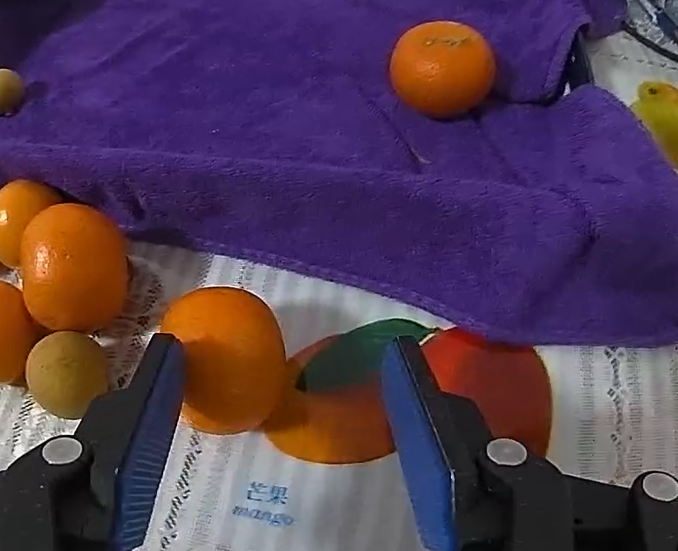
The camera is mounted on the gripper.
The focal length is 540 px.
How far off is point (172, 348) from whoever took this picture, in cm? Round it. 10
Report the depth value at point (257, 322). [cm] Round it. 13
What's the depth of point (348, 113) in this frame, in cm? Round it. 21
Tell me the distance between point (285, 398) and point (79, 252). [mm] 75
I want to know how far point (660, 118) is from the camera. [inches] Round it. 8
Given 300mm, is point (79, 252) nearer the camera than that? yep
